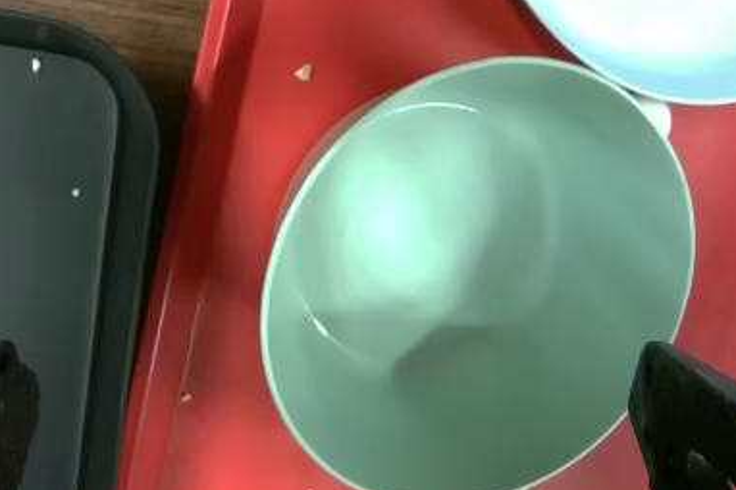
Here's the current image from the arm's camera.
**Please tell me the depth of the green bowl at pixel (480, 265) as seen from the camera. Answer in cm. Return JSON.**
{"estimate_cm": 20.7}

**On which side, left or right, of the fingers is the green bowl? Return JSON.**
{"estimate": "right"}

